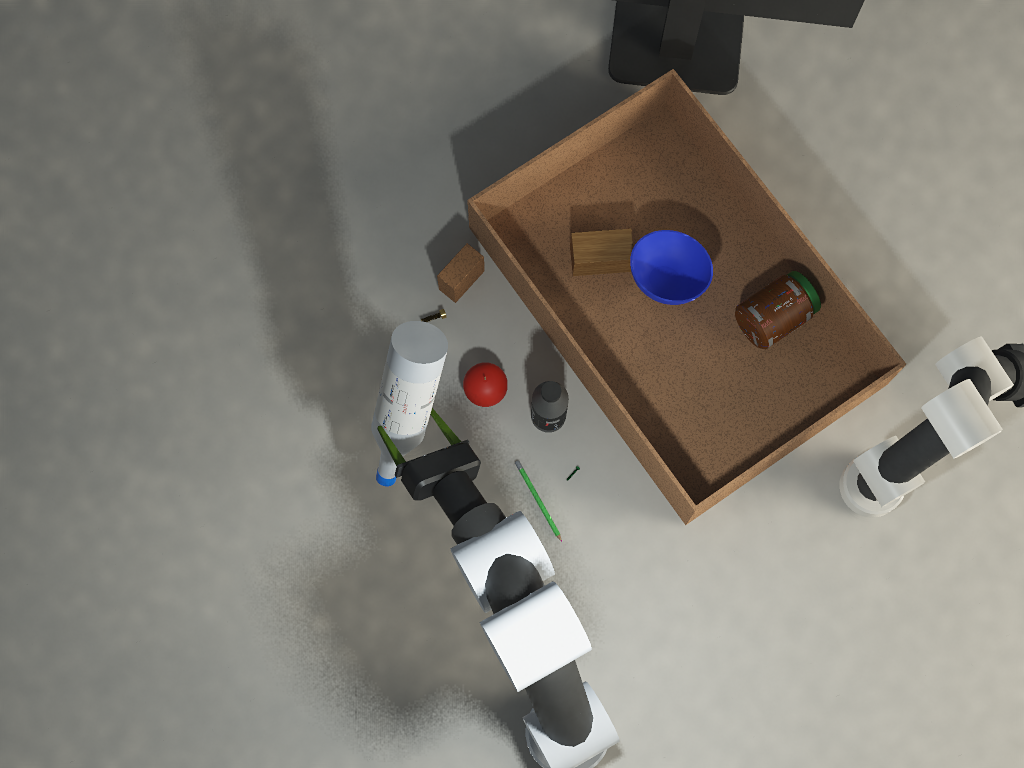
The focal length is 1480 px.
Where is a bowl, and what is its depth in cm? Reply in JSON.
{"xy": [671, 267], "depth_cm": 238.1}
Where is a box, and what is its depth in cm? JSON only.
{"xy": [461, 273], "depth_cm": 233.7}
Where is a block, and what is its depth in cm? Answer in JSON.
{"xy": [601, 252], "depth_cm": 235.4}
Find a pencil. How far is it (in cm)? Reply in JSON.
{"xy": [538, 500], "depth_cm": 230.5}
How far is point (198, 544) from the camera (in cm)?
229.2
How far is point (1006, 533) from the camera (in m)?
2.301
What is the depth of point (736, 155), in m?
2.340
